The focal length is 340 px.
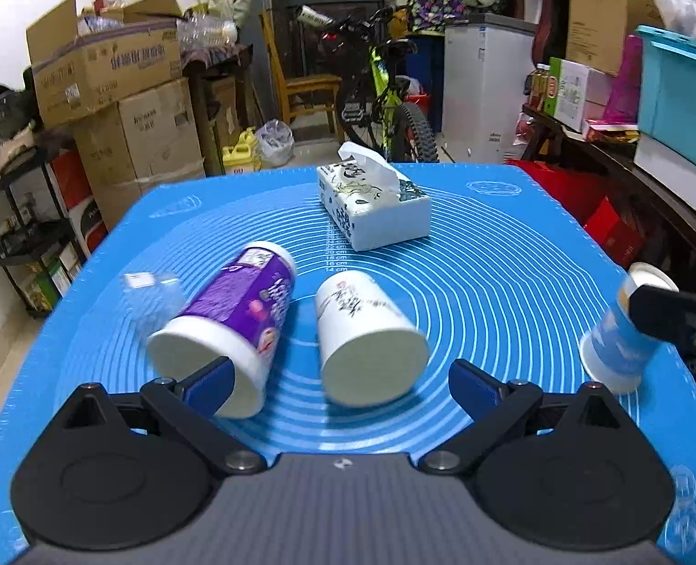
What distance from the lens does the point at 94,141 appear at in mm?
750

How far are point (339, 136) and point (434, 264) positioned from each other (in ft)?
6.36

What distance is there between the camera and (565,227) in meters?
0.39

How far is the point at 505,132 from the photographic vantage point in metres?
1.27

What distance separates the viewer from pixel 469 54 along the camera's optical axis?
4.022ft

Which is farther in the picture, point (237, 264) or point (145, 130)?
point (145, 130)

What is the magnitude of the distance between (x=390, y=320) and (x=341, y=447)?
3.40 inches

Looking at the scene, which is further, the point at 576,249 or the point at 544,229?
the point at 544,229

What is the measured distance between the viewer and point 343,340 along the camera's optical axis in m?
0.18

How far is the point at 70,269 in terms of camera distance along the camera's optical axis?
862 millimetres

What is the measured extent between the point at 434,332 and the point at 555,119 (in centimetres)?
103.1

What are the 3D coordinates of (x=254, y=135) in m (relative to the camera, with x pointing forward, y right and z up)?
(1.648, -0.496, 0.783)

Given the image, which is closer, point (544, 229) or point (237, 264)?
point (237, 264)

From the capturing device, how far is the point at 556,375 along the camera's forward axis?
22.2 centimetres

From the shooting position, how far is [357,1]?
217.7 centimetres

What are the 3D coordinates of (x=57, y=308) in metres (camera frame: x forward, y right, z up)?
(0.297, -0.349, -0.032)

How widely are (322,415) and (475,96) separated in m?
1.53

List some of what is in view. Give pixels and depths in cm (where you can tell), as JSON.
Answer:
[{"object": "blue mat", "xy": [502, 274], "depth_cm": 31.8}, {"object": "white printed cup", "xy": [366, 335], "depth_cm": 18.2}, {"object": "clear plastic cup", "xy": [154, 296]}, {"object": "purple cup", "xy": [234, 322], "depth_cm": 18.9}]
